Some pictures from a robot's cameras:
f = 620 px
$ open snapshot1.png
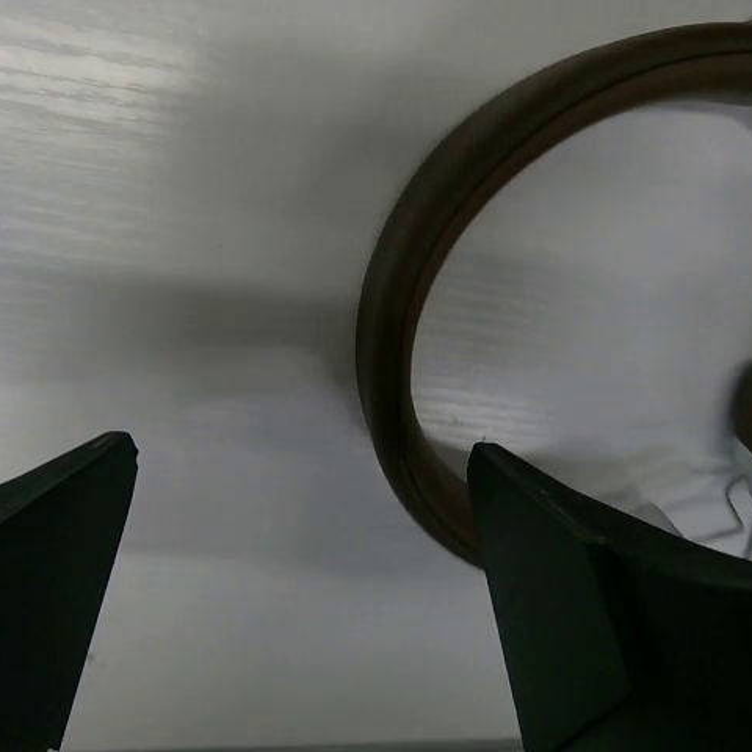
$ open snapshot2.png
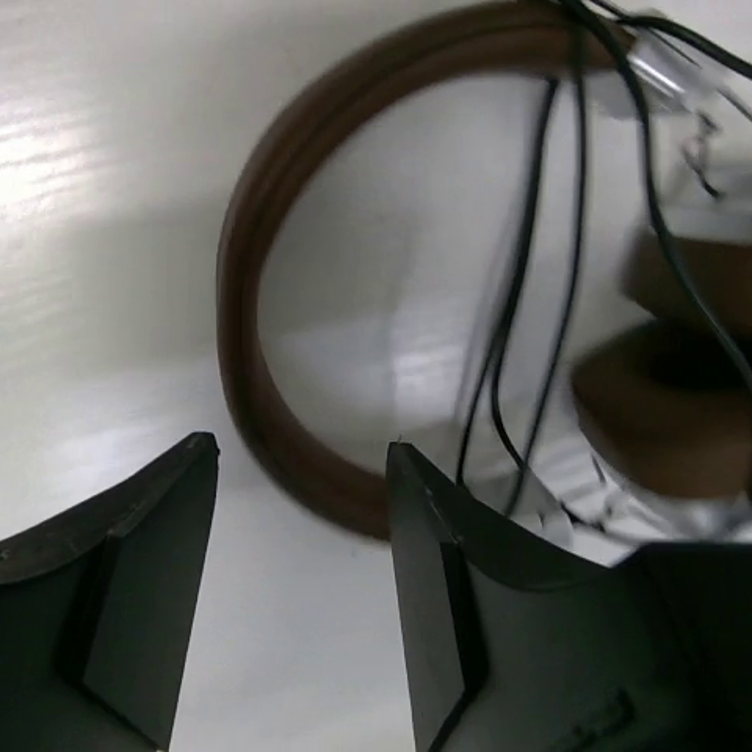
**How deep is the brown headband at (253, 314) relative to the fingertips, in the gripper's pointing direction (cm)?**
Around 3.5 cm.

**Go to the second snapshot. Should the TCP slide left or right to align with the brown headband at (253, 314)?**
Left.

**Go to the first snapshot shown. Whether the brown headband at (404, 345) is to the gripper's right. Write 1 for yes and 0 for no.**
1

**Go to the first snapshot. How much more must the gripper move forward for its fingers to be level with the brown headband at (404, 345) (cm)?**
Around 2.1 cm.

